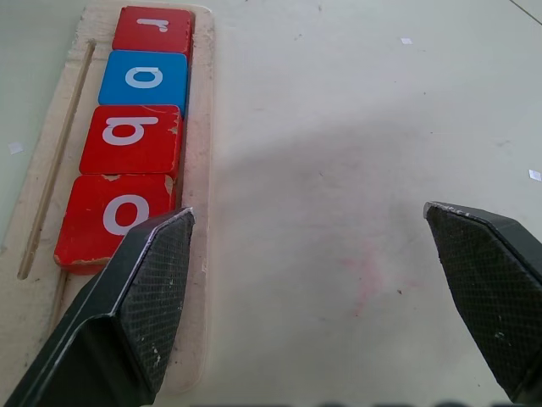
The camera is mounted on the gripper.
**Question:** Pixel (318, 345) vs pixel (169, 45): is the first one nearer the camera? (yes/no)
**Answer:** Yes.

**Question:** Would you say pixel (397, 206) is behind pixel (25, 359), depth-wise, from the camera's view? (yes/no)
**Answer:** Yes.

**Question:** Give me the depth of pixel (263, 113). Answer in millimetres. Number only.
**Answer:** 147

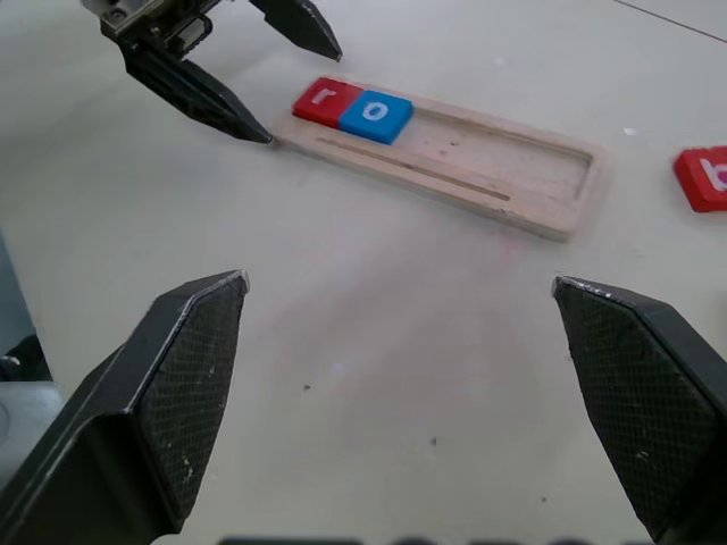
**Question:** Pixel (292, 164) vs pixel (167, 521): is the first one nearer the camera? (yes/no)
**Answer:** No.

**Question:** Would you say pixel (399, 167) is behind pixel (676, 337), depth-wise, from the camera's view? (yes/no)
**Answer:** Yes.

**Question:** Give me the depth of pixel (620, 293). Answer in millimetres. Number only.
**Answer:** 83

